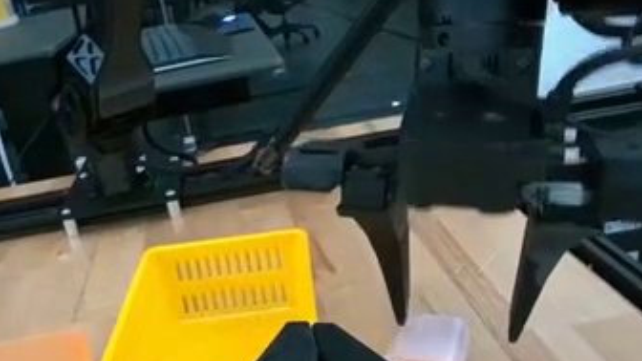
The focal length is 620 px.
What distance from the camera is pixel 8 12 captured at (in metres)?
1.18

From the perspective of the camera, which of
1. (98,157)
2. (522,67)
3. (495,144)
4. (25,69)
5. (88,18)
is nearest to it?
(495,144)

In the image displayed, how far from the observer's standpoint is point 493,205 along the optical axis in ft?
0.84

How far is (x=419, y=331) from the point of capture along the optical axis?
35.6 cm

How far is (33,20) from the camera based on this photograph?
115.2 cm

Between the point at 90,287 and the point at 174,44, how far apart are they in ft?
2.28

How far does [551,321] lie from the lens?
39.8cm

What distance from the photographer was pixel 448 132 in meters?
0.25

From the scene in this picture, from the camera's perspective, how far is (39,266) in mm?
545

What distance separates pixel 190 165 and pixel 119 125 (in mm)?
99

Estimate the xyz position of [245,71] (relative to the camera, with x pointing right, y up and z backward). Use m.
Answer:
(-0.117, 0.162, -0.946)

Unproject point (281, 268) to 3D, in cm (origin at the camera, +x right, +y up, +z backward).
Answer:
(-2.8, -6.1, -42.2)

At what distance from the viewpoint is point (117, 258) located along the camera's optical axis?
0.54 meters

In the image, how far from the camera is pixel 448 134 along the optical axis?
25.2 cm

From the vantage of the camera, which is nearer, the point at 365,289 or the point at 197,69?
the point at 365,289

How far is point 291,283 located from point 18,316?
0.23 meters

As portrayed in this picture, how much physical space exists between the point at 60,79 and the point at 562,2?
478 millimetres

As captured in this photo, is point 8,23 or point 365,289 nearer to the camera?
point 365,289

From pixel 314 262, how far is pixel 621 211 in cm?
25.8

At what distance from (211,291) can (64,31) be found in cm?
75.1

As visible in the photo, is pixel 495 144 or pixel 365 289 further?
pixel 365 289

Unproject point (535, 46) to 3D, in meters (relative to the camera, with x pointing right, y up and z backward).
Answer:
(0.092, 0.057, -0.289)

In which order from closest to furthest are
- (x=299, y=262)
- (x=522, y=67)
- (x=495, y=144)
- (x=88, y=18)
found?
(x=495, y=144), (x=522, y=67), (x=299, y=262), (x=88, y=18)
